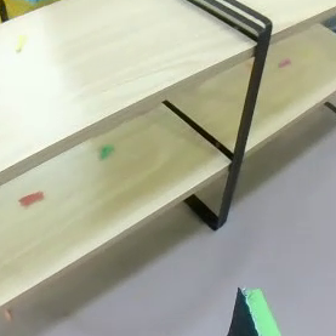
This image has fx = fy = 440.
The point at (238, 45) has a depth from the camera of 0.43 meters.
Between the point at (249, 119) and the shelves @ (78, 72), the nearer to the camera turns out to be the shelves @ (78, 72).
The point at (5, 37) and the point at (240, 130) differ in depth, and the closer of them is the point at (5, 37).
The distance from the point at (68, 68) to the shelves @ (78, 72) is 0.01 meters.
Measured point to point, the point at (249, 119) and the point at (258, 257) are 0.24 meters apart.
